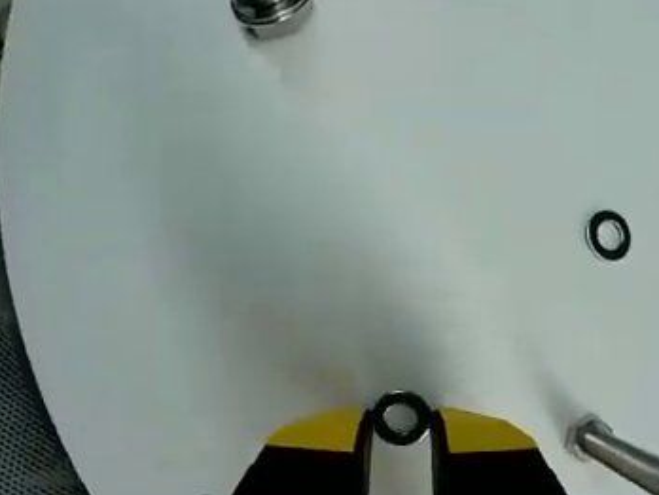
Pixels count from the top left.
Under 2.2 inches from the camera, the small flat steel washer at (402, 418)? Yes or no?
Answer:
no
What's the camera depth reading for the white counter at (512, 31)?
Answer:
5.7 inches
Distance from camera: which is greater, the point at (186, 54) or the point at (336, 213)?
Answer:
the point at (186, 54)
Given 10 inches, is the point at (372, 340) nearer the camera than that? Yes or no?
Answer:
yes
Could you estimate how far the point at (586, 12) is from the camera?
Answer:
5.6 inches
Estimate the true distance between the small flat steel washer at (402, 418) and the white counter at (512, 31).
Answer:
6.4 inches
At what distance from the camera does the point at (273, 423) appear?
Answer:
5.1 inches
